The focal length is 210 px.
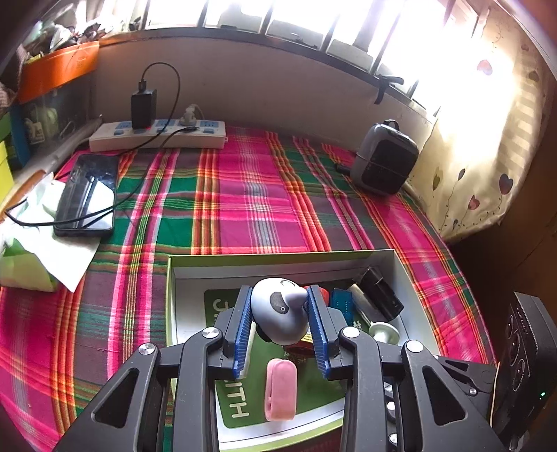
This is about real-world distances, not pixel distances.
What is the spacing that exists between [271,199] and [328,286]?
0.14 meters

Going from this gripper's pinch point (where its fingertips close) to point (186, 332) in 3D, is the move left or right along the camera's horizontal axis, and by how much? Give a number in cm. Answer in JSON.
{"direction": "left", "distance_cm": 7.1}

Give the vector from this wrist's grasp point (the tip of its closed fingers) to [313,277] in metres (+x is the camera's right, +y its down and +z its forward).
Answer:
(0.036, 0.007, 0.081)

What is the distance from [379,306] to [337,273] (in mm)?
60

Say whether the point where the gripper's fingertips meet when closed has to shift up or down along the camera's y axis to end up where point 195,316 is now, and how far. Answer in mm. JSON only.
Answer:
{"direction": "down", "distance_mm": 30}

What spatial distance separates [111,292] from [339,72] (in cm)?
56.2

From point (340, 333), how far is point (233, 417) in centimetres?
11.3

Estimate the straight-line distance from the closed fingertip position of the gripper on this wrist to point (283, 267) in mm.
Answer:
63

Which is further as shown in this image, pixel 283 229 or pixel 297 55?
pixel 297 55

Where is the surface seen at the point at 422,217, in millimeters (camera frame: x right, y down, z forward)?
(333, -45, 412)

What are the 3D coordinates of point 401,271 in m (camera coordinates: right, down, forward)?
(0.144, 0.041, 0.218)

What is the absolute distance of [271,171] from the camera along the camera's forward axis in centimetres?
32.9

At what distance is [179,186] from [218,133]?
13.4 centimetres

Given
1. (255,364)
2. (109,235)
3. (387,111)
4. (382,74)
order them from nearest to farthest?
(255,364) → (109,235) → (382,74) → (387,111)

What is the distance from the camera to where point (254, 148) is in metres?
0.37

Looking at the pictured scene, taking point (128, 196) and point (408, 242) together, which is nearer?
point (128, 196)

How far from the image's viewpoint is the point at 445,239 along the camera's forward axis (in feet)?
1.64

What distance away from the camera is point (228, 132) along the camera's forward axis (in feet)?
1.27

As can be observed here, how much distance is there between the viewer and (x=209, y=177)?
0.895ft

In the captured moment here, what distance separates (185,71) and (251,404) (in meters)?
0.54

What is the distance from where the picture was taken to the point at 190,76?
0.33 meters

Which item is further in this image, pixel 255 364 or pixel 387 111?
pixel 387 111

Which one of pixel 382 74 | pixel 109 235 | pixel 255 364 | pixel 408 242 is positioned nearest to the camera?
pixel 255 364

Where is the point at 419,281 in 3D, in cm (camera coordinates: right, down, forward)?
(21.2, 6.7, 26.5)

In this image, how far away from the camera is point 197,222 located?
0.22 metres

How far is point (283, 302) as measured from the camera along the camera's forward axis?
10.6cm

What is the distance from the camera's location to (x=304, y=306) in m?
0.11
